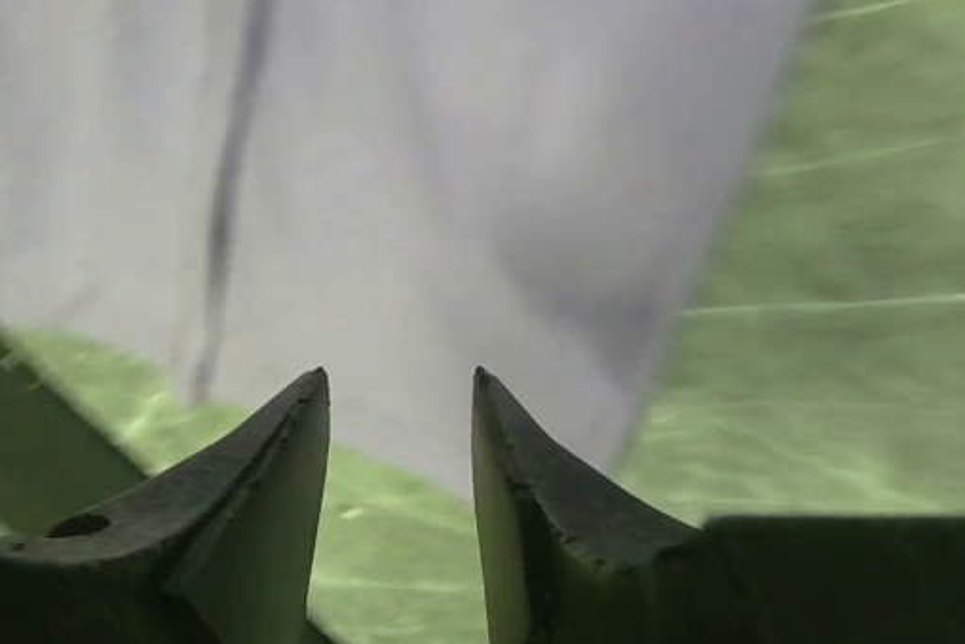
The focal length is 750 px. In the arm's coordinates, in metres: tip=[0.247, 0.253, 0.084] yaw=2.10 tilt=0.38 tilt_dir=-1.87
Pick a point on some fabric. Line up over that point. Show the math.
Fabric: at (397, 118)
Spot straight below the gripper: (475, 220)
Gap right in the image ≈ -0.022 m
Gap up in the image ≈ 0.028 m
Image right, in the arm's axes = (cos(yaw), sin(yaw)) = (cos(2.10), sin(2.10)) = (-0.505, 0.863)
Image up, in the arm's axes = (-sin(yaw), cos(yaw)) = (-0.863, -0.505)
Move = gap right × image right + gap up × image up = -0.022 × (-0.505, 0.863) + 0.028 × (-0.863, -0.505) = (-0.013, -0.033) m
Target = tip + move = (0.247, 0.253) + (-0.013, -0.033) = (0.234, 0.220) m
Length of the move = √((-0.013)² + (-0.033)²) = 0.035 m
Lined up already (within 0.02 m)? 0.035 ≥ 0.02, so no
